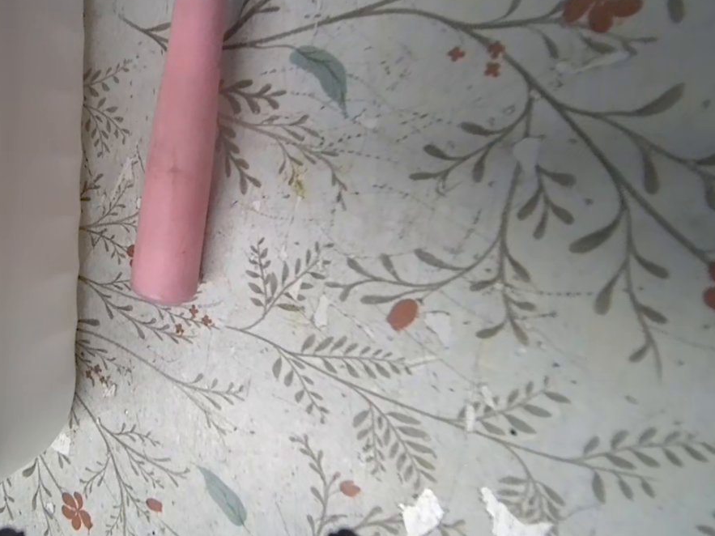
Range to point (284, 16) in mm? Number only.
185
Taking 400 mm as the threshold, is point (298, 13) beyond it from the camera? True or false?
false
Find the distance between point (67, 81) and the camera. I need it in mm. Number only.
185
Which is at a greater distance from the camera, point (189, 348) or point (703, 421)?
point (189, 348)
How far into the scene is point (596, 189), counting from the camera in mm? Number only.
172
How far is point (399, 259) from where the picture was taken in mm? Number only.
185
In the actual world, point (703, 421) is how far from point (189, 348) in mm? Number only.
151
